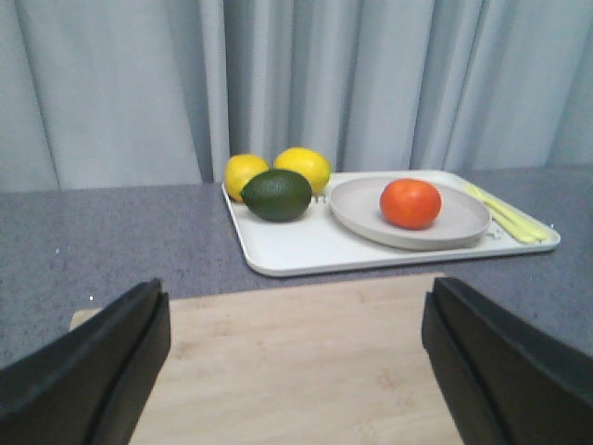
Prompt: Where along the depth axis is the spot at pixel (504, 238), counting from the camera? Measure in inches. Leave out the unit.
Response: 21.7

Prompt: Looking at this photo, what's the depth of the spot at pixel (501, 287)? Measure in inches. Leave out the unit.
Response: 17.8

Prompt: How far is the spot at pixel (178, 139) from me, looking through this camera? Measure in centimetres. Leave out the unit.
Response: 64.5

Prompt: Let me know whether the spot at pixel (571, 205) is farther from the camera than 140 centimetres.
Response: no

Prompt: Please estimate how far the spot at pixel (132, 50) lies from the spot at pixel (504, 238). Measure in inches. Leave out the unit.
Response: 20.4

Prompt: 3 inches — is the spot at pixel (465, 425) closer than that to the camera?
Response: no

